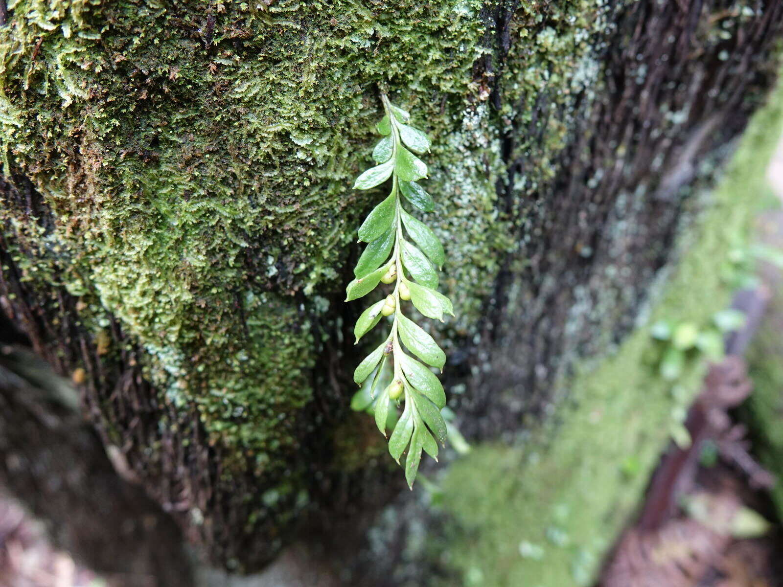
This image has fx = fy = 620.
What's the span of the pointed leaflet at (413, 457) along its longest direction? (in mm)
Answer:
15 millimetres.
What would a ruler say the small green sprout is, lengthwise? (in mm)
Answer:
104 millimetres.
In the real world, how long is the green leaf at (402, 433)? (in mm)
Answer:
15 millimetres.
Width of the pointed leaflet at (413, 457) please. (in mm)
Answer:
4 millimetres.
Give your best guess for how wide the small green sprout is. (in mm)
Answer:
26 millimetres.
how far away is the small green sprout from the camera in this shot
(in mm)
Answer:
159 millimetres.
